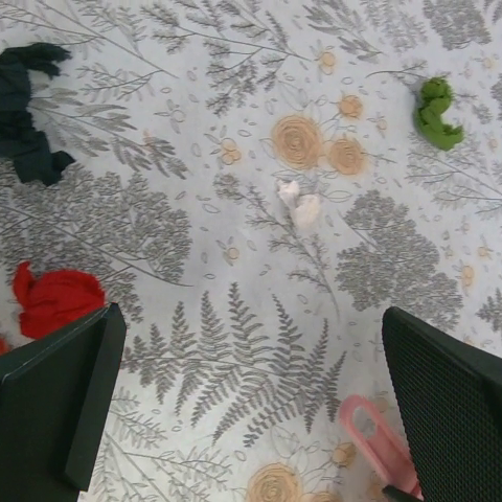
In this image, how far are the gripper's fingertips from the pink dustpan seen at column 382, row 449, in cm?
16.1
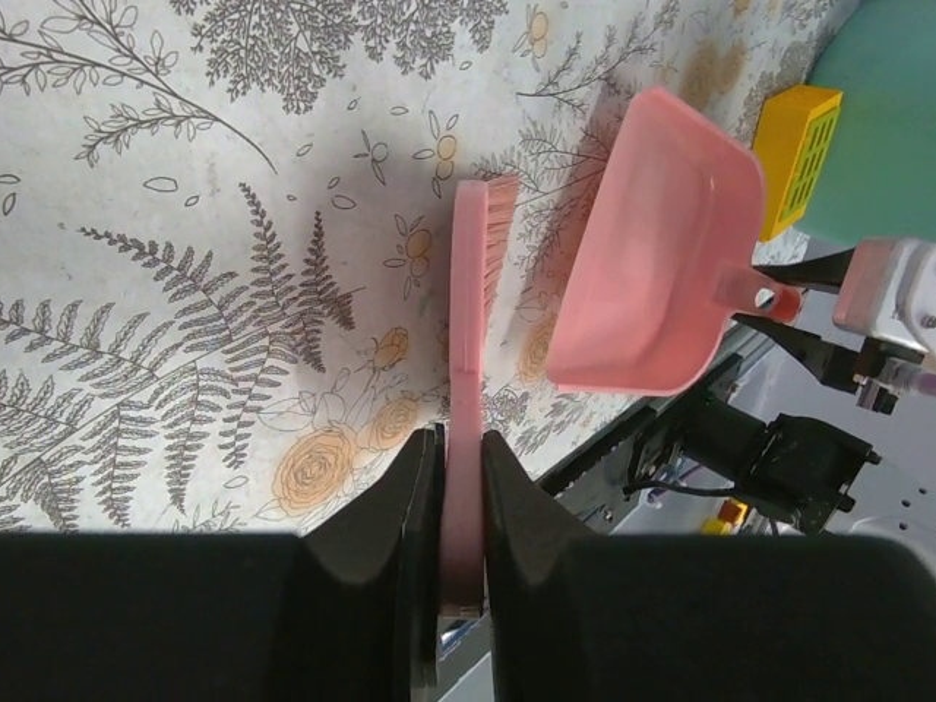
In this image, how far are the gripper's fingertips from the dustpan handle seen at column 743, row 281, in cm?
26.9
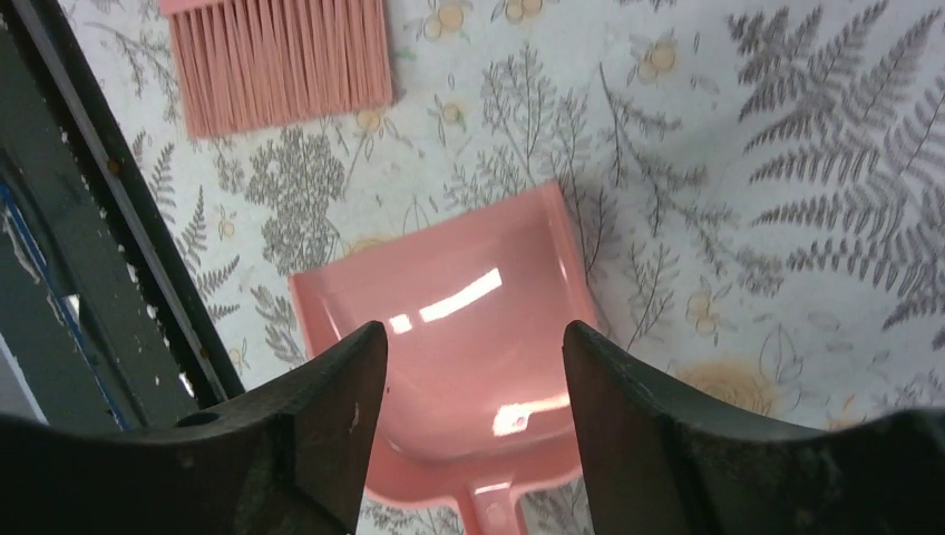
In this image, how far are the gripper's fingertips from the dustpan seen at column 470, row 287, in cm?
8.7
